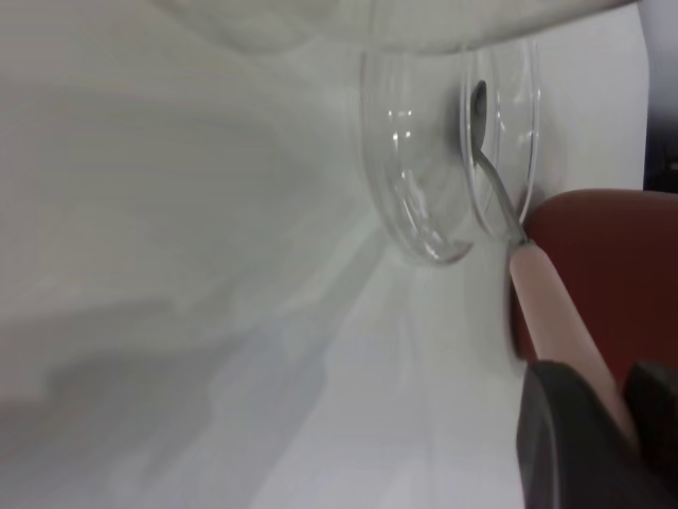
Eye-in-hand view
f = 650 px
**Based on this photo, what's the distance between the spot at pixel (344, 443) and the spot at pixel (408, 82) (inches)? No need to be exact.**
4 in

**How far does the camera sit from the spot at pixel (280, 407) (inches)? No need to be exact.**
6 in

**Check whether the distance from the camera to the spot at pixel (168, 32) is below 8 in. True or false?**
true

